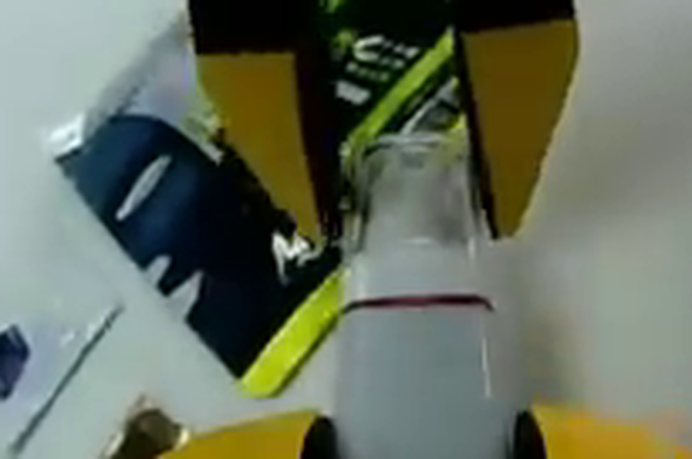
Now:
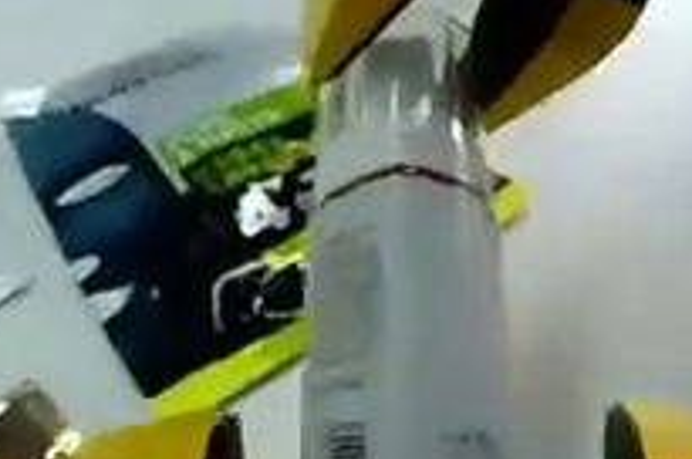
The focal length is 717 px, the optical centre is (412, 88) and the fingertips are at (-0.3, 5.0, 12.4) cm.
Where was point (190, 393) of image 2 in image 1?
[273, 360]
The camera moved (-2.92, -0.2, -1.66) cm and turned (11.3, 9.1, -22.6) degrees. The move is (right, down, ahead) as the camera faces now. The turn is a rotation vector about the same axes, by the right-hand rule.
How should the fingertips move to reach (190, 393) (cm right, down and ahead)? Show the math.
Same point in image 1: (273, 360)
Lens distortion: large, but it mostly cancels out here
With the camera's turn undone = (273, 360) rotated by (-11.3, -9.1, 22.6) degrees = (-9, 442)
Shift in x = -9 - 190 = -199 px
Pixels from centre = -9 - 412 = -421 px
Depth = (focal length * move right - pixels from centre * move ahead) / shift = (717 * (-2.92) - (-421) * (-1.66)) / (-199) = (-2093.64 - 698.86) / (-199) = -2792.5 / (-199) = 14.0 cm
Right of the camera: about -4.8 cm
Down from the camera: about 6.6 cm
Offset = (right, down, depth) - fingertips = (-4.8, 6.6, 14.0) - (-0.3, 5.0, 12.4) = (-4.5, 1.6, 1.6) cm
Would closing now pinch that exact spot? no
